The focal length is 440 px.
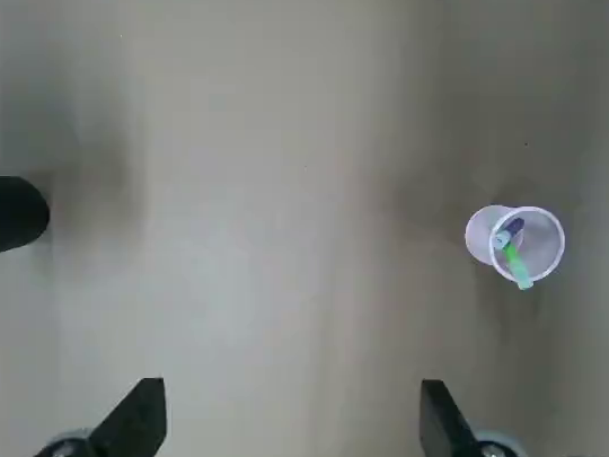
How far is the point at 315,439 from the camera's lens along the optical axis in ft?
2.090

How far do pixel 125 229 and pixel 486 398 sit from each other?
57.2 cm

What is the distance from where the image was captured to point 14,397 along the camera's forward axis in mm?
636

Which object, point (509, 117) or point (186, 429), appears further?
point (186, 429)

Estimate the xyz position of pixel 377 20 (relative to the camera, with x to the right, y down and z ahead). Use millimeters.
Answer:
(94, -268, 569)

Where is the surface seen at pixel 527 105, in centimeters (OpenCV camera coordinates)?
(29.8, -16.4, 57.9)

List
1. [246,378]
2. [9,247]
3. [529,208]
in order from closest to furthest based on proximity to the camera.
[529,208], [9,247], [246,378]

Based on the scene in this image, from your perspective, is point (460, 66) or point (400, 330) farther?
point (400, 330)

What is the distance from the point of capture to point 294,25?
0.572 metres

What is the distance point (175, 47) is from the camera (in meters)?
0.577

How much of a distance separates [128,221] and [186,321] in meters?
0.159

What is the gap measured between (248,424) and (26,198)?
429 mm

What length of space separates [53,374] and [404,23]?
2.255ft

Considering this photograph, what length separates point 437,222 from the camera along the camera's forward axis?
599 millimetres

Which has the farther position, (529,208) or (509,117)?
(509,117)

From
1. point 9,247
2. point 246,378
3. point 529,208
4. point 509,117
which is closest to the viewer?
point 529,208

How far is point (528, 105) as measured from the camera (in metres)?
0.579

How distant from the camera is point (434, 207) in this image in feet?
1.958

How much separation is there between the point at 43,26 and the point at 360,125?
0.427 m

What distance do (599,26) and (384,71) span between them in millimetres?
288

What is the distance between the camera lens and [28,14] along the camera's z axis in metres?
0.576

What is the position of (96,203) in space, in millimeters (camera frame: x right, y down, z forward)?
(-282, -33, 603)

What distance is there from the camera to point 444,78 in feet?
1.891
